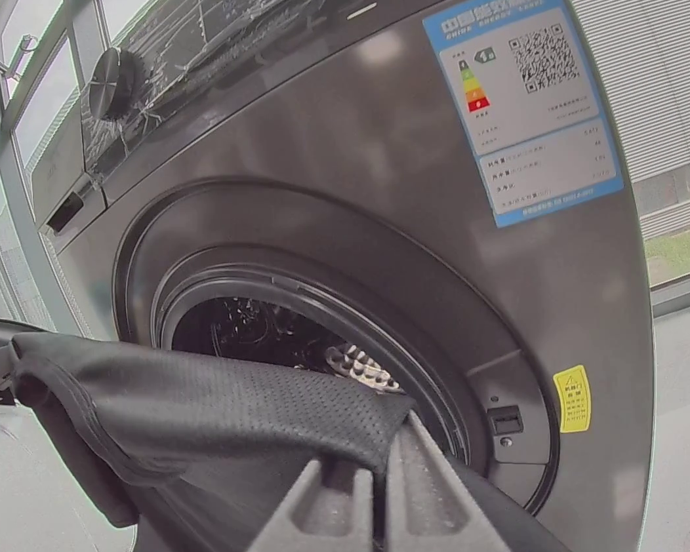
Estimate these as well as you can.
Q1. I want to know how far pixel (x=656, y=109) is from the camera. In cm, please.
A1. 60.1

Q2. Pixel (x=616, y=219) closer than pixel (x=330, y=219)? Write 1 for yes and 0 for no.
A2. 1

Q3. In this picture, how far from the camera is pixel (x=201, y=210), in cm?
A3. 23.9

